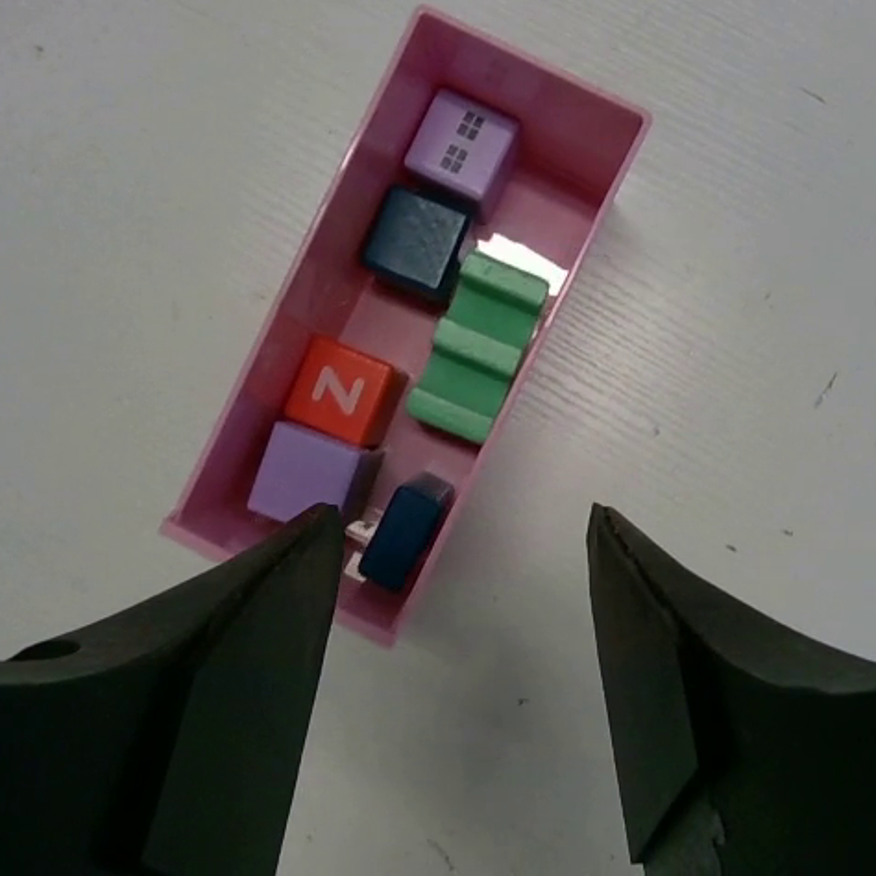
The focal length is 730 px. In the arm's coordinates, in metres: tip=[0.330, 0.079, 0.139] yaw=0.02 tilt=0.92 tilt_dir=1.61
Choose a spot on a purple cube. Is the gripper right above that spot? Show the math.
Purple cube: at (462, 146)
Where the gripper would land: (485, 497)
Error right in the image ≈ -0.008 m
Error up in the image ≈ 0.117 m
Image right, in the arm's axes = (cos(yaw), sin(yaw)) = (cos(0.02), sin(0.02)) = (1.000, 0.020)
Image up, in the arm's axes = (-sin(yaw), cos(yaw)) = (-0.020, 1.000)
Move = error right × image right + error up × image up = -0.008 × (1.000, 0.020) + 0.117 × (-0.020, 1.000) = (-0.010, 0.117) m
New position = tip + move = (0.330, 0.079) + (-0.010, 0.117) = (0.320, 0.196) m
Length of the move = √((-0.010)² + 0.117²) = 0.117 m
Lined up (within 0.02 m)? 0.117 ≥ 0.02, so no
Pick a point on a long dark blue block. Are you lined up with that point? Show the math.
Long dark blue block: at (416, 507)
Where the gripper would land: (485, 497)
Error right in the image ≈ -0.017 m
Error up in the image ≈ -0.001 m
Image right, in the arm's axes = (cos(yaw), sin(yaw)) = (cos(0.02), sin(0.02)) = (1.000, 0.020)
Image up, in the arm's axes = (-sin(yaw), cos(yaw)) = (-0.020, 1.000)
Move = error right × image right + error up × image up = -0.017 × (1.000, 0.020) + (-0.001) × (-0.020, 1.000) = (-0.017, -0.001) m
New position = tip + move = (0.330, 0.079) + (-0.017, -0.001) = (0.313, 0.078) m
Length of the move = √((-0.017)² + (-0.001)²) = 0.017 m
Lined up (within 0.02 m)? 0.017 < 0.02, so yes
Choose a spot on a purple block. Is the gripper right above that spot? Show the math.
Purple block: at (311, 468)
Where the gripper would land: (485, 497)
Error right in the image ≈ -0.053 m
Error up in the image ≈ 0.010 m
Image right, in the arm's axes = (cos(yaw), sin(yaw)) = (cos(0.02), sin(0.02)) = (1.000, 0.020)
Image up, in the arm's axes = (-sin(yaw), cos(yaw)) = (-0.020, 1.000)
Move = error right × image right + error up × image up = -0.053 × (1.000, 0.020) + 0.010 × (-0.020, 1.000) = (-0.053, 0.009) m
New position = tip + move = (0.330, 0.079) + (-0.053, 0.009) = (0.277, 0.088) m
Length of the move = √((-0.053)² + 0.009²) = 0.054 m
Lined up (within 0.02 m)? 0.054 ≥ 0.02, so no
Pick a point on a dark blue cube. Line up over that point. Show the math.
Dark blue cube: at (416, 230)
Where the gripper would land: (485, 497)
Error right in the image ≈ -0.022 m
Error up in the image ≈ 0.089 m
Image right, in the arm's axes = (cos(yaw), sin(yaw)) = (cos(0.02), sin(0.02)) = (1.000, 0.020)
Image up, in the arm's axes = (-sin(yaw), cos(yaw)) = (-0.020, 1.000)
Move = error right × image right + error up × image up = -0.022 × (1.000, 0.020) + 0.089 × (-0.020, 1.000) = (-0.024, 0.089) m
New position = tip + move = (0.330, 0.079) + (-0.024, 0.089) = (0.306, 0.168) m
Length of the move = √((-0.024)² + 0.089²) = 0.092 m
Already lined up (within 0.02 m)? 0.092 ≥ 0.02, so no
